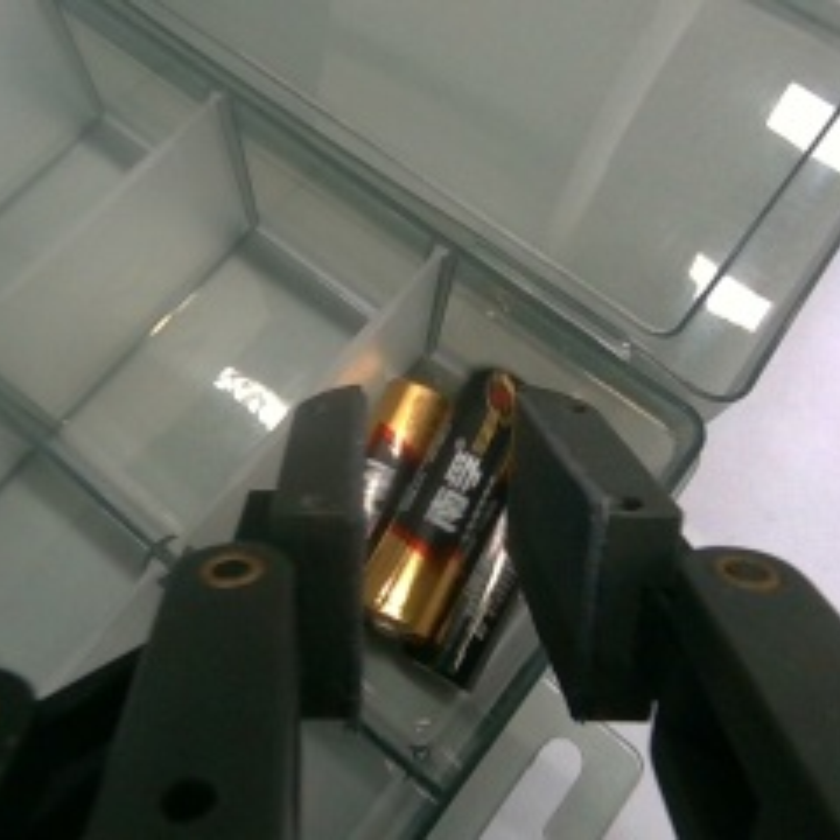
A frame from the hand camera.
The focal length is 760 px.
Input: Determine the length of the battery at x=446, y=512.
[A] 5.1 cm
[B] 2.8 cm
Output: A
Input: Width of the battery at x=446, y=512 please. I need it in centimetres.
Output: 1.5 cm
Input: How far off is the battery at x=446, y=512 from the lid at x=642, y=145?
[A] 10.1 cm
[B] 6.3 cm
[C] 16.3 cm
Output: A
